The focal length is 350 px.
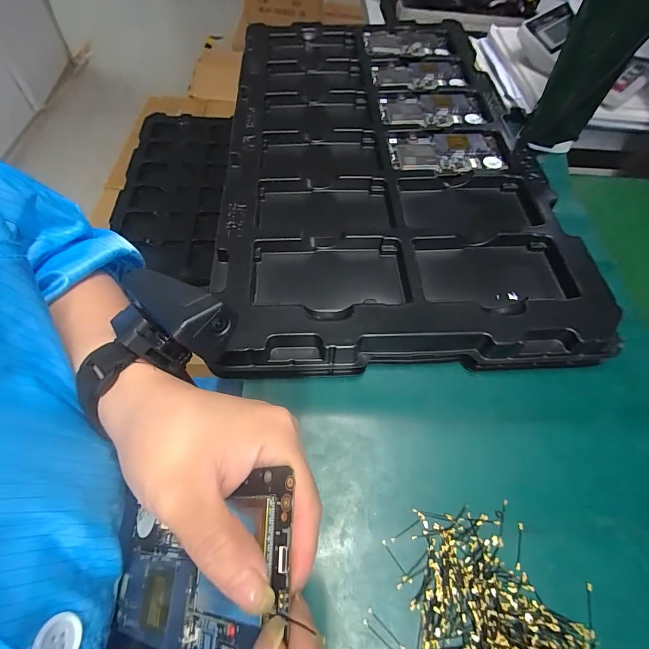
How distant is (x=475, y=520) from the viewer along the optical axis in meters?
0.236

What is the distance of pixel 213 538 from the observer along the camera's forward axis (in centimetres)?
12.3

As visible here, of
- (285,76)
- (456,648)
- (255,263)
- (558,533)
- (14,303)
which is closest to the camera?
(14,303)

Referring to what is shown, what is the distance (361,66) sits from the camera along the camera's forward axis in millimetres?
491

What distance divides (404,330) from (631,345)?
0.214 m

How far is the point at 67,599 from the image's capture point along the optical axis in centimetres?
15.2

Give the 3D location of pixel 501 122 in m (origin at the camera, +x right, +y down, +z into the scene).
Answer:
(0.211, -0.241, 0.423)

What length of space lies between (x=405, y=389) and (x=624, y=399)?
0.180 meters

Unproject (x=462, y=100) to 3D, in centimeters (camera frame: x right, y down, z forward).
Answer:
(17.4, -28.4, 44.8)

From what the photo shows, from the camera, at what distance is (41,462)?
154 millimetres

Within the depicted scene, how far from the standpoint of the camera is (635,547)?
0.761 feet

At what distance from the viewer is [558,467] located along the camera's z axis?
0.257 meters

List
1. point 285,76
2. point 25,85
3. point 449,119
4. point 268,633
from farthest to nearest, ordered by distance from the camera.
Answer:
1. point 25,85
2. point 285,76
3. point 449,119
4. point 268,633

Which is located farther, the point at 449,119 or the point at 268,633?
the point at 449,119

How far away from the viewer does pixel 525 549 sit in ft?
0.752

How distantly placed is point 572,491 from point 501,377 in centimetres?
9.0

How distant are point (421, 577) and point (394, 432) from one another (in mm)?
89

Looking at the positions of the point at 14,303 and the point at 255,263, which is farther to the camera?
the point at 255,263

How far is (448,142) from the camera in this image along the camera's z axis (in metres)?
0.407

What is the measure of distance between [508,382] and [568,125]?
1.045 ft

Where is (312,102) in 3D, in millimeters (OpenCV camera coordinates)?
(-15, -286, 456)

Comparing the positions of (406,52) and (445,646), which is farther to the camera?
(406,52)

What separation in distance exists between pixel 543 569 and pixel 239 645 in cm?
19.8
